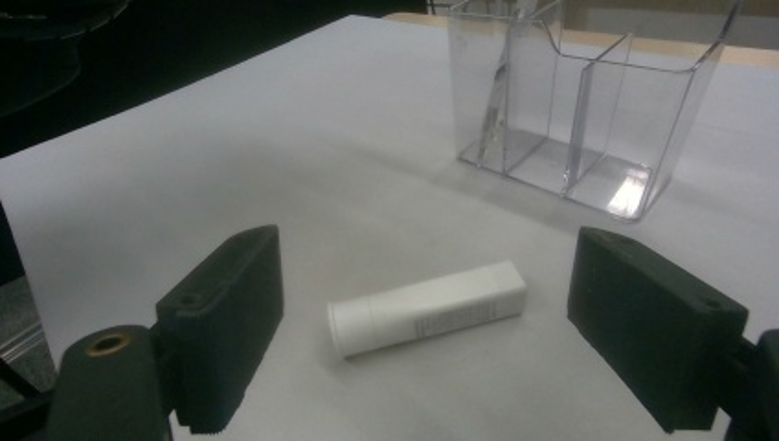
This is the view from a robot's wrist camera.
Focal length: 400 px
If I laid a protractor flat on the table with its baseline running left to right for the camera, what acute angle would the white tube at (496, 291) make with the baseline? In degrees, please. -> 13°
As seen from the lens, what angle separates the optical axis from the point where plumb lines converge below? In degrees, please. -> 49°
